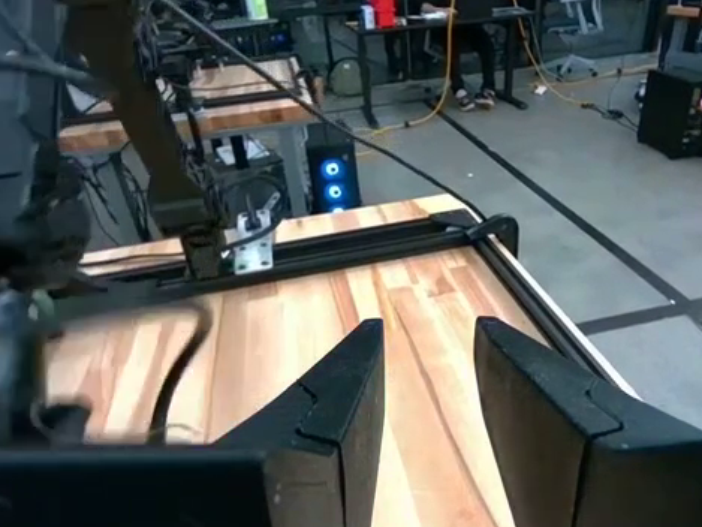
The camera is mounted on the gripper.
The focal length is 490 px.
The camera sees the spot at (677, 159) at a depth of 2.98 metres.
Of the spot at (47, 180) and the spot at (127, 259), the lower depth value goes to the spot at (47, 180).
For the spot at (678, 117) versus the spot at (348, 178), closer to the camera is the spot at (348, 178).
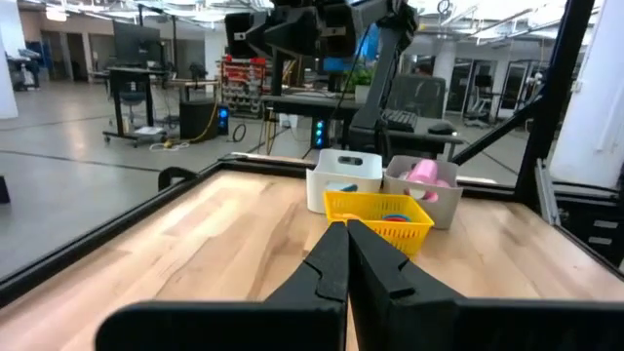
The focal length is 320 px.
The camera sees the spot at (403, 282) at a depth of 0.06 metres.
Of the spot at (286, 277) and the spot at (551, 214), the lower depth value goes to the spot at (286, 277).
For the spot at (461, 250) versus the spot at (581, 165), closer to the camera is the spot at (461, 250).
